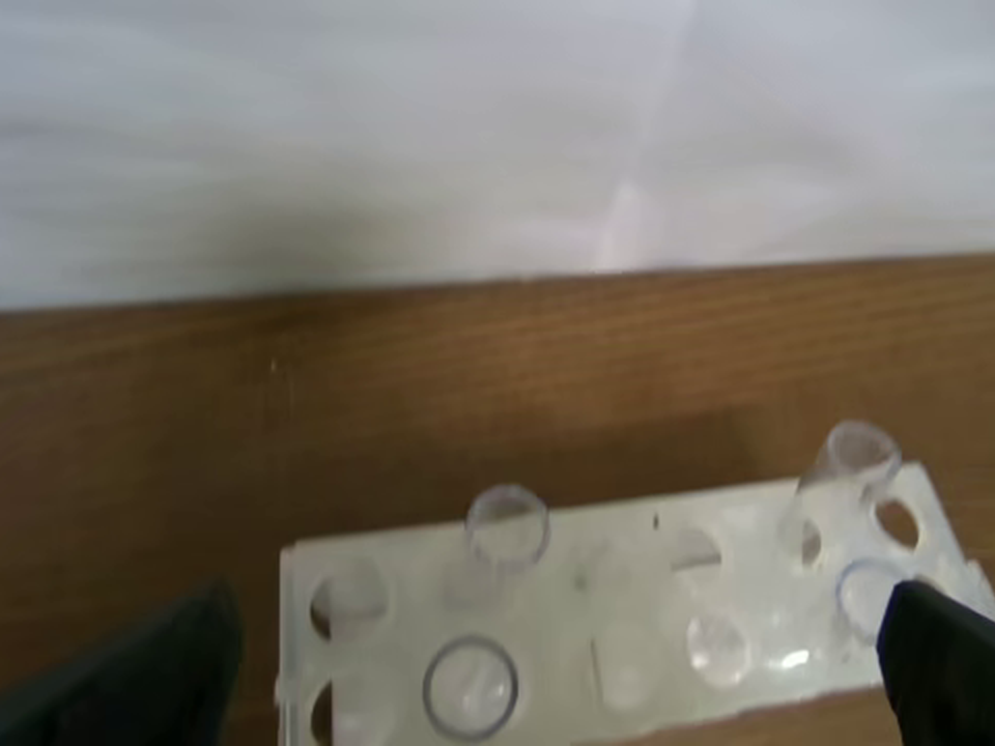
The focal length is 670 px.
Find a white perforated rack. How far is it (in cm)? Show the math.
Location: (612, 601)
Opposite edges: (281, 662), (982, 574)
Apparent size = sqrt((982 - 281)**2 + (662 - 574)**2) = 707 px
Physical size ~ 18.7 cm
Distance = focal length * physical size / apparent size = 670 * 18.7 / 707 = 17.7 cm
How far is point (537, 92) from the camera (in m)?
0.235
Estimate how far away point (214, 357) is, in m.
0.278
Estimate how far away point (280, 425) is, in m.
0.268
